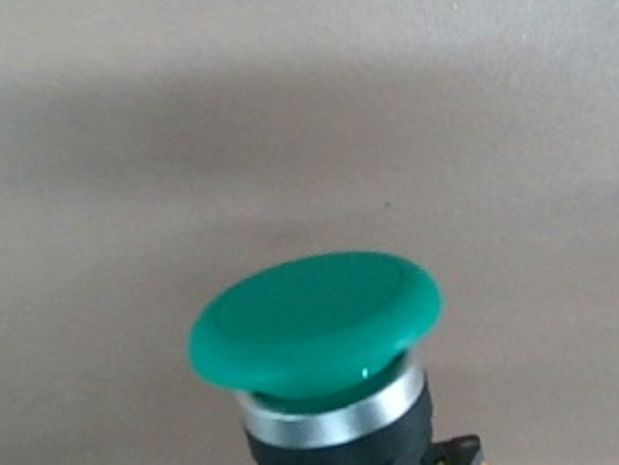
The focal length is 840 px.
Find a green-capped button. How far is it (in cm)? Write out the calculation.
Position in the image: (313, 327)
Opposite edges: (196, 368), (437, 287)
Apparent size = √((437 - 196)² + (368 - 287)²) = 254 px
Actual size ≈ 3.8 cm
Depth = focal length × actual size / apparent size = 840 × 3.8 / 254 = 12.6 cm
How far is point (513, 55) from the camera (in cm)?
21.7
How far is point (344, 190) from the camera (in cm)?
22.3
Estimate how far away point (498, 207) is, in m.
0.225
